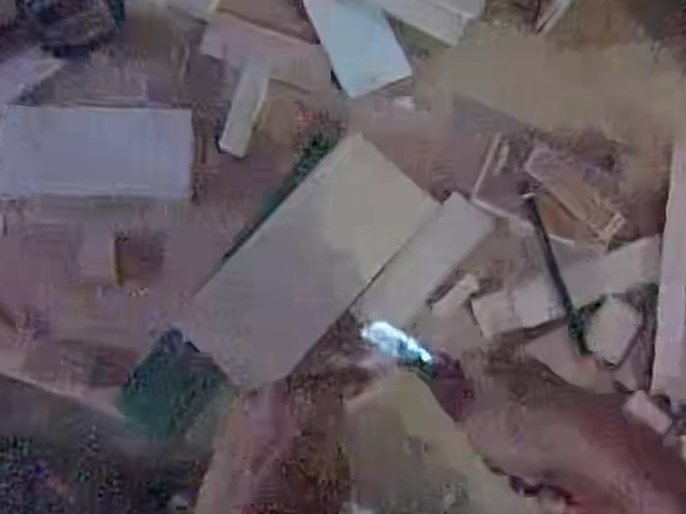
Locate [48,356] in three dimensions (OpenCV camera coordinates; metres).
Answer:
(-0.207, 0.070, 0.549)

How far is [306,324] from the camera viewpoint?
0.57 meters

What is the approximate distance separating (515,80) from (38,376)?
40.5 centimetres

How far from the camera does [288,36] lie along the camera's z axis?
1.960 ft

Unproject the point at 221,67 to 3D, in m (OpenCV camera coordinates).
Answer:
(-0.091, -0.142, 0.590)

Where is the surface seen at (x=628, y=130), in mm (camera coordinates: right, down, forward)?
(213, -95, 601)

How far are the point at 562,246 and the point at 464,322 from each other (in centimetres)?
9.0

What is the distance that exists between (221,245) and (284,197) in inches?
2.36

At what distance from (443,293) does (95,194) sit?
26.6 centimetres

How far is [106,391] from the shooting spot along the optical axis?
1.782 ft

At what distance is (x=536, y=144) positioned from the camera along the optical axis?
59.2 cm

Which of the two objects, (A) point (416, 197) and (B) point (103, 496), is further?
(A) point (416, 197)

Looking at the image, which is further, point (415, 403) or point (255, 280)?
point (255, 280)

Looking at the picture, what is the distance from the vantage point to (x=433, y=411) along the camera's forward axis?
1.611 feet

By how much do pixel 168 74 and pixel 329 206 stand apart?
156mm

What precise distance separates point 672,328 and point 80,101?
460 mm

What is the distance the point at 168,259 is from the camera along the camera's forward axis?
0.57 meters

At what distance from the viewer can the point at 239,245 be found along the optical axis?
58.2 centimetres

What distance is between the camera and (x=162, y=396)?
1.779 ft

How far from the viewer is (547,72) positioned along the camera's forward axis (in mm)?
597

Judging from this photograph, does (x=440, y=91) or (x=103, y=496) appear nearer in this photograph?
(x=103, y=496)
